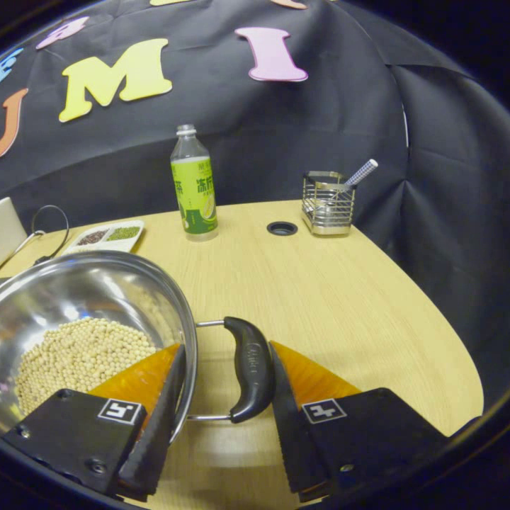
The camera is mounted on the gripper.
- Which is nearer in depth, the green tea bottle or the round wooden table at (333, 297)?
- It looks like the round wooden table is nearer.
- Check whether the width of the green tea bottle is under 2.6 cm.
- No.
